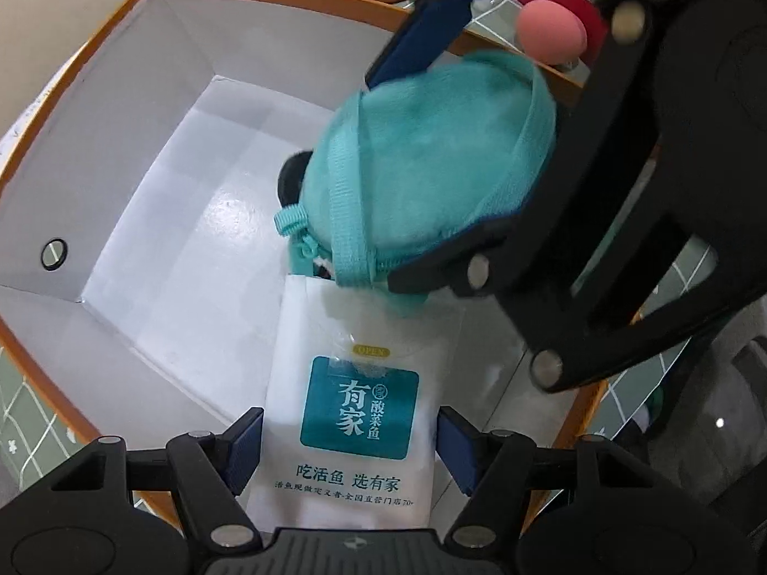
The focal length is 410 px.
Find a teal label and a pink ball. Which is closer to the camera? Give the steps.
Teal label: at (357, 413), depth ≈ 13.8 cm
Pink ball: at (550, 32), depth ≈ 20.4 cm
Depths: 13.8 < 20.4
Closer to the camera: teal label
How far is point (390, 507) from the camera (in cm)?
13.4
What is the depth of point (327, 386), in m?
0.140
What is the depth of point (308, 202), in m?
0.132
